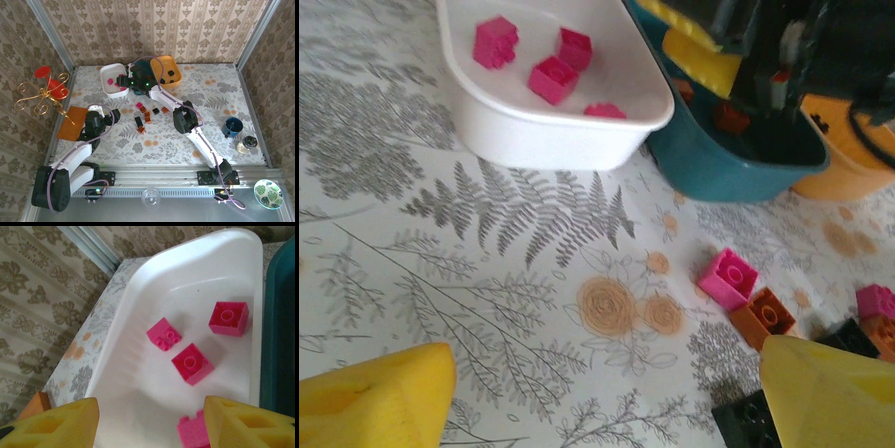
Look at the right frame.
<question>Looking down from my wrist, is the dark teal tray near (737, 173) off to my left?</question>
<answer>No</answer>
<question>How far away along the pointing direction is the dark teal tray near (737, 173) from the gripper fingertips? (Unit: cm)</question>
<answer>Approximately 19.6 cm</answer>
